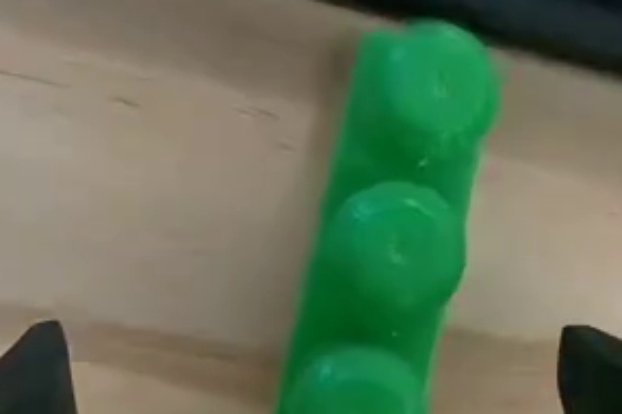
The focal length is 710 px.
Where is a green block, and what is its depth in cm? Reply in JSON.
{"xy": [386, 265], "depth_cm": 13.0}
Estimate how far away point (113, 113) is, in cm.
16.4
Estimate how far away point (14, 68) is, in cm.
16.3
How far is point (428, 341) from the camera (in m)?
0.141
